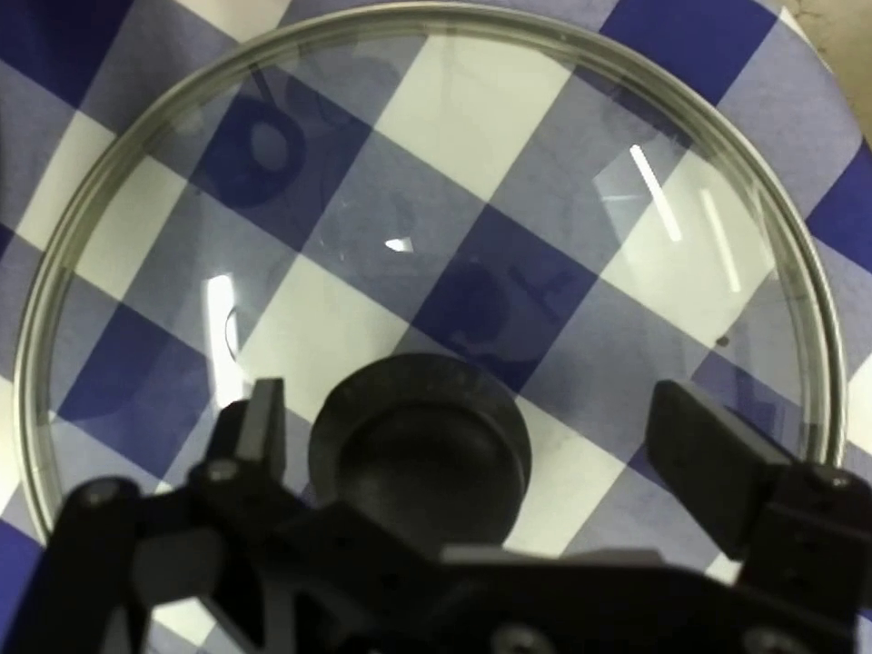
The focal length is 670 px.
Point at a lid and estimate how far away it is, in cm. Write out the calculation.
Pixel: (436, 183)
Opposite edges: (45, 255), (830, 302)
Size in the image = √((830 - 45)² + (302 - 255)²) = 786 px
True size ≈ 23.7 cm
Distance = focal length · true size / size in the image = 670 · 23.7 / 786 = 20.2 cm
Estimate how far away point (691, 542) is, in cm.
21.4
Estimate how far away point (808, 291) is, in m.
0.194
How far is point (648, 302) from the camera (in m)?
0.203
